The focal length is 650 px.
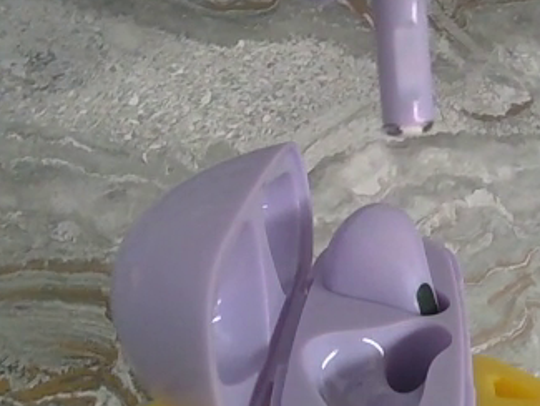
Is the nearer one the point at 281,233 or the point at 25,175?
the point at 281,233

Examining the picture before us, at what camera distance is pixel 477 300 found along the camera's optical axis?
204 millimetres

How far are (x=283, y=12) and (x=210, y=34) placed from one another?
0.033 meters

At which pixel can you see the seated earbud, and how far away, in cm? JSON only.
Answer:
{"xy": [374, 248], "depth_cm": 7.8}

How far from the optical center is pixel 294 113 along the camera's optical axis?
0.223 m

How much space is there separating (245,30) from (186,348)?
0.189 metres

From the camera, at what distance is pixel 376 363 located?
73 millimetres

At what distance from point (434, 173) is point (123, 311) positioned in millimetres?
175

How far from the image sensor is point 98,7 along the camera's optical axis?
22.4 centimetres

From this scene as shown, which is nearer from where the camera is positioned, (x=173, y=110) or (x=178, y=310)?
(x=178, y=310)

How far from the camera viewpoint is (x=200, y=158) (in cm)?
20.4

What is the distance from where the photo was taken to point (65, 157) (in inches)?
7.58

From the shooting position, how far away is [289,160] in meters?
0.087

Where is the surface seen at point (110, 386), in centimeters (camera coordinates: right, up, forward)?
(-3.7, -4.3, 16.5)

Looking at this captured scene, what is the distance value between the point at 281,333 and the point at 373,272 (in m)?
0.013

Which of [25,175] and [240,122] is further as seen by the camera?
[240,122]

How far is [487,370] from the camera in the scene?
0.261 feet

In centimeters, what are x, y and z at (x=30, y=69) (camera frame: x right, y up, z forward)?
(-7.1, 4.0, 20.4)

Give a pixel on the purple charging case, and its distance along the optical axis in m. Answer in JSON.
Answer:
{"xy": [371, 395], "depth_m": 0.071}
